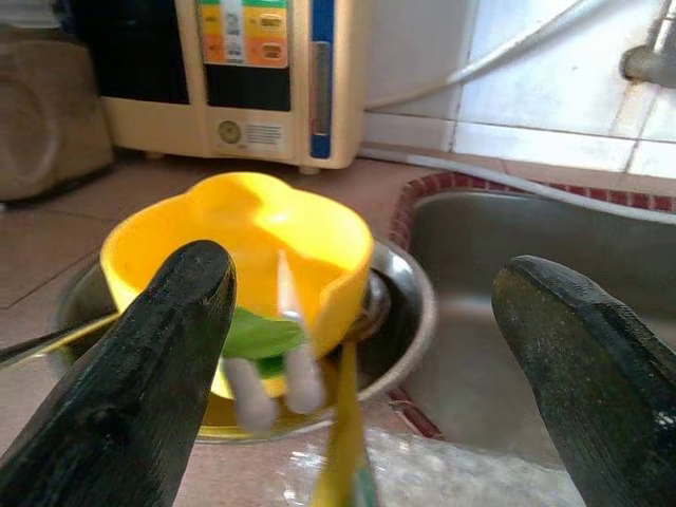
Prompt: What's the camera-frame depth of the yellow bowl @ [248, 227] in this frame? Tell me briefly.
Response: About 0.242 m.

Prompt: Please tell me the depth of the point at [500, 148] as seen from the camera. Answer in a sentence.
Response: I'd say 0.492 m.

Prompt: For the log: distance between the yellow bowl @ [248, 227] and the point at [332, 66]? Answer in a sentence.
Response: They're about 0.160 m apart.

